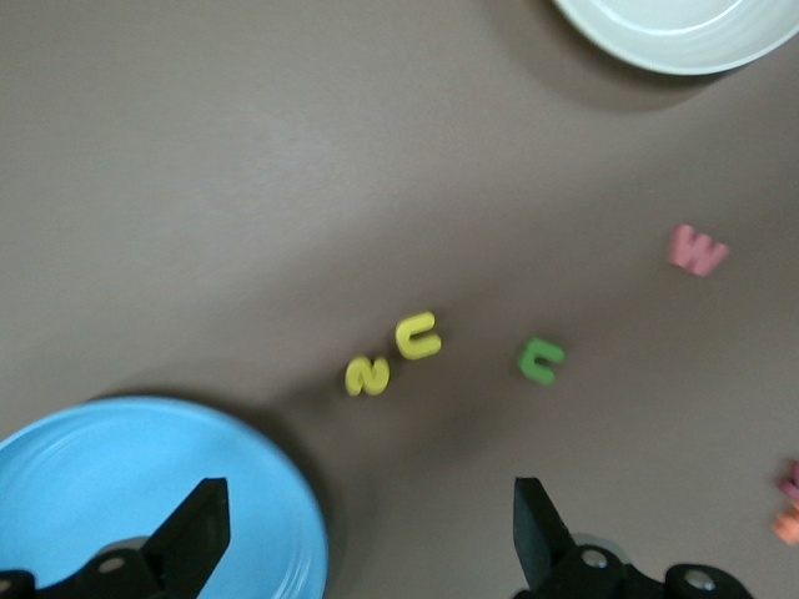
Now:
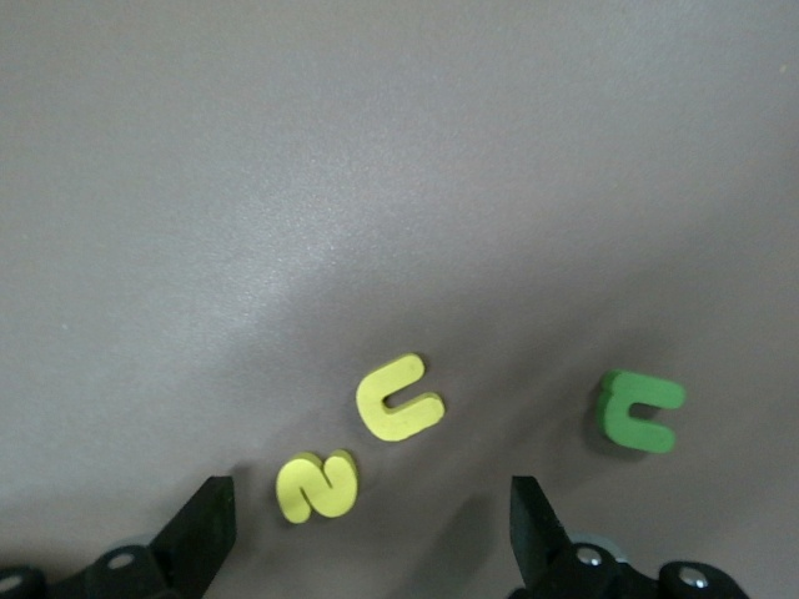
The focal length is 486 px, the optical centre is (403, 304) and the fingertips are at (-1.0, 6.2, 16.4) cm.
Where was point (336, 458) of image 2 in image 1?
[379, 362]
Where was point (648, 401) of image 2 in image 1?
[545, 356]
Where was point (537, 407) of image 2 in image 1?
[489, 350]
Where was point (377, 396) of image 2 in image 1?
[407, 334]
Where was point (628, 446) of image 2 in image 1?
[531, 379]
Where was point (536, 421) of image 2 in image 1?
[487, 357]
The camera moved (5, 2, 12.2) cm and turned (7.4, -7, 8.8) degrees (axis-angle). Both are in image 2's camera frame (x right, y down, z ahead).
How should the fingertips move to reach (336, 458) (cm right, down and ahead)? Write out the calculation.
In image 1: (379, 362)
Lens distortion: small
Corrected for the turn = (379, 362) rotated by (-7.4, 7, -8.8) degrees = (453, 426)
Disparity in x = 453 - 336 = 117 px
Pixels from centre = 453 - 403 = 50 px
Depth = (focal length * move right - pixels from centre * move ahead) / disparity = (486 * 5 - 50 * 12.2) / 117 = (2430 - 610) / 117 = 1820 / 117 = 15.6 cm
Right of the camera = (x - centre x) * depth / focal length = (336 - 403) * 15.6 / 486 = -2.2 cm
Down from the camera = (y - centre y) * depth / focal length = (458 - 304) * 15.6 / 486 = 4.9 cm
From the fingertips = (right, down, depth) - fingertips = (-2.2, 4.9, 15.6) - (-1.0, 6.2, 16.4) = (-1.2, -1.3, -0.8) cm
Between the fingers? maybe
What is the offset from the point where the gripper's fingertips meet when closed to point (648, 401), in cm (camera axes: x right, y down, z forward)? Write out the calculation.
In image 1: (545, 356)
Lens distortion: small
Corrected for the turn = (545, 356) rotated by (-7.4, 7, -8.8) degrees = (628, 396)
Disparity in x = 628 - 648 = -20 px
Pixels from centre = 628 - 403 = 225 px
Depth = (focal length * move right - pixels from centre * move ahead) / disparity = (486 * 5 - 225 * 12.2) / (-20) = (2430 - 2745) / (-20) = -315 / (-20) = 15.8 cm
Right of the camera = (x - centre x) * depth / focal length = (648 - 403) * 15.8 / 486 = 8.0 cm
Down from the camera = (y - centre y) * depth / focal length = (401 - 304) * 15.8 / 486 = 3.2 cm
From the fingertips = (right, down, depth) - fingertips = (8.0, 3.2, 15.8) - (-1.0, 6.2, 16.4) = (9.0, -3.0, -0.6) cm
Between the fingers? no
